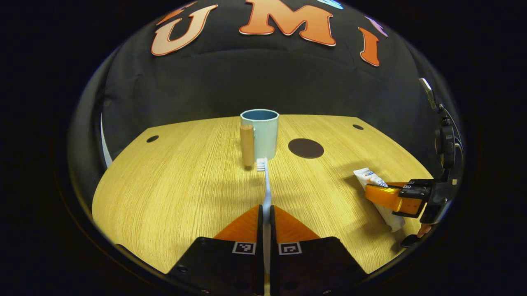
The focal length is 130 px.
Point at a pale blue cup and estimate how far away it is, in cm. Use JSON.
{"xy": [263, 133], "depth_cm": 24.9}
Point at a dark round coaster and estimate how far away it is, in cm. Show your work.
Pixel: (305, 148)
Edge pixels: (288, 143), (323, 153)
Size in the image = √((323 − 288)² + (153 − 143)²) = 36 px
Actual size ≈ 9.9 cm
Depth = focal length × actual size ÷ size in the image = 130 × 9.9 ÷ 36 = 35.8 cm
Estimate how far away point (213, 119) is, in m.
0.53
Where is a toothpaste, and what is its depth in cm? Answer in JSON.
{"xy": [372, 177], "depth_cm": 19.1}
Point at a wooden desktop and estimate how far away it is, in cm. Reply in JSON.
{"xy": [185, 197], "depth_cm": 20.0}
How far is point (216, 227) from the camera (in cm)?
15.9
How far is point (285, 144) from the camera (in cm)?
35.4
